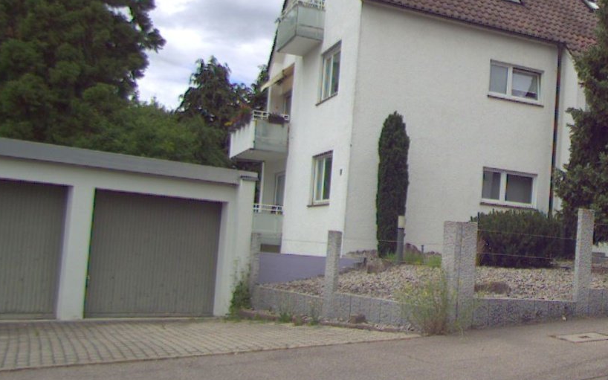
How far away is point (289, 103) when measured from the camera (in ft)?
77.4

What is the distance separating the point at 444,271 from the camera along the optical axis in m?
9.75

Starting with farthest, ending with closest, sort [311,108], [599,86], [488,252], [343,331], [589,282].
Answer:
[311,108] > [488,252] > [599,86] > [589,282] > [343,331]

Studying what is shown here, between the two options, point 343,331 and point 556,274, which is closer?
point 343,331

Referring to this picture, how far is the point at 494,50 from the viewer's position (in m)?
18.9

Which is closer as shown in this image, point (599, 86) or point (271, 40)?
point (599, 86)

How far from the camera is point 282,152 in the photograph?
2370 centimetres

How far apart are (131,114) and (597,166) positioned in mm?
20561

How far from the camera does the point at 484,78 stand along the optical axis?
1886 centimetres

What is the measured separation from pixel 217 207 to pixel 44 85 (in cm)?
1767

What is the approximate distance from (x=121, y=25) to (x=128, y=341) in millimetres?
24128

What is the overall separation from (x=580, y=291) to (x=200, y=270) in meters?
7.30

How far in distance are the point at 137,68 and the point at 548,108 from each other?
18.2m

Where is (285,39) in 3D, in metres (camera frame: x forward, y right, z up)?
(22.07, -0.46, 4.18)

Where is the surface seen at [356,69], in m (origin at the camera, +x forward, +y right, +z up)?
(17.85, 1.29, 2.78)

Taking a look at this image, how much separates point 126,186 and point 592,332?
27.9 ft

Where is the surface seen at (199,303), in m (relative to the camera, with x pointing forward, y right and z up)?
(14.55, -1.88, -2.05)

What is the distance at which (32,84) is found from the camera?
2985 cm

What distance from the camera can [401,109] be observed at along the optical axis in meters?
18.1

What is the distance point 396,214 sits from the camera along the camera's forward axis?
1524 cm

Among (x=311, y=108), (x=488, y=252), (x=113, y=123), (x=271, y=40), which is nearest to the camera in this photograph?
(x=488, y=252)

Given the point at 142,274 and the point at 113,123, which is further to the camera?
the point at 113,123

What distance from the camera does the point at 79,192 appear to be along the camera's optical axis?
1331cm
